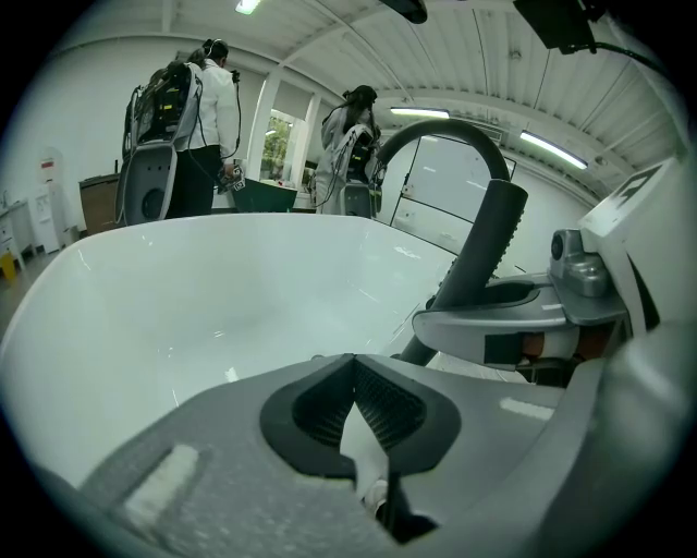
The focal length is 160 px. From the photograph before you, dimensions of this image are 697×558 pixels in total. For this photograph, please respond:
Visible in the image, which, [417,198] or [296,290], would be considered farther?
[417,198]

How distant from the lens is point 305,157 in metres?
2.795

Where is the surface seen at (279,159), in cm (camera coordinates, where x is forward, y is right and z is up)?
(279.0, -148.3, 241.1)

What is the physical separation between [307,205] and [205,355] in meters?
3.524

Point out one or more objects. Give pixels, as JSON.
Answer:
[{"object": "white tub", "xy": [184, 301]}, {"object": "black spout", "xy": [442, 126]}]

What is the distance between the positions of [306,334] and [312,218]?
21.44 inches

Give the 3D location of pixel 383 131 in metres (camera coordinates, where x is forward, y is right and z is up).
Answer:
(3.319, 0.807, 3.696)

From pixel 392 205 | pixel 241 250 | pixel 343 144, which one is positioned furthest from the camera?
pixel 392 205

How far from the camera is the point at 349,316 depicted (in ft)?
2.833

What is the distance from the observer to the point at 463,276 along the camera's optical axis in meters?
0.104

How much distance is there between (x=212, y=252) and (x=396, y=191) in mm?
4151

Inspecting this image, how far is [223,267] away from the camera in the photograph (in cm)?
51.3

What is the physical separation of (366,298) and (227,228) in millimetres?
822

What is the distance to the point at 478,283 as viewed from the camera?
0.316 ft

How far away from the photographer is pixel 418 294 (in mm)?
918

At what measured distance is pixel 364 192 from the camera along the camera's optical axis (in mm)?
1216

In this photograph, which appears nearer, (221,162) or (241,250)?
(241,250)

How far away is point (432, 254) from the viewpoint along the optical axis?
85.7 centimetres
